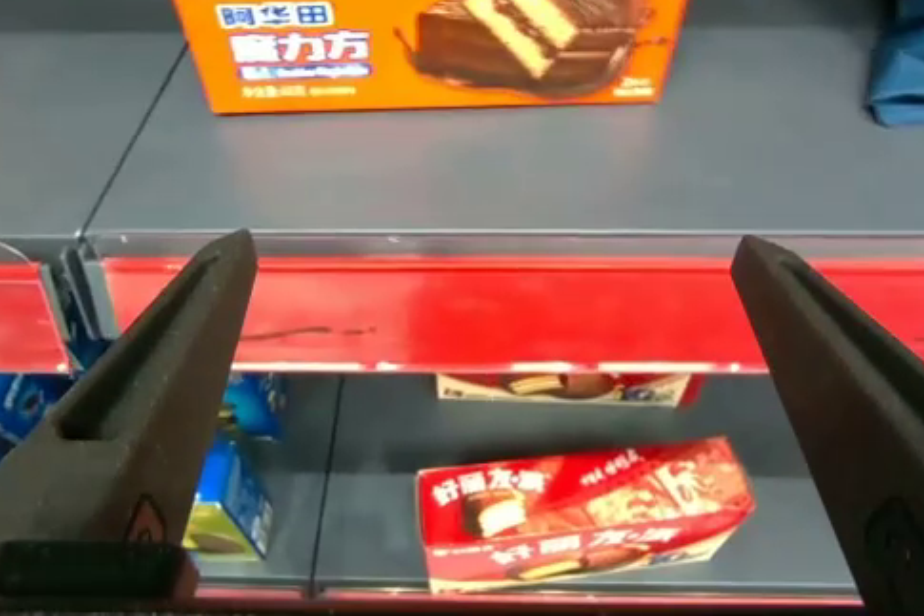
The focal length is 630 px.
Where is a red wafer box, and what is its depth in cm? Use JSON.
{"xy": [578, 513], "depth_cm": 44.3}
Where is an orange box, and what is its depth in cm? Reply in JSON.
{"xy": [370, 18], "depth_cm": 21.7}
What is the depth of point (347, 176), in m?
0.22
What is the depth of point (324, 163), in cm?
22.4
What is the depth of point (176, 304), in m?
0.10
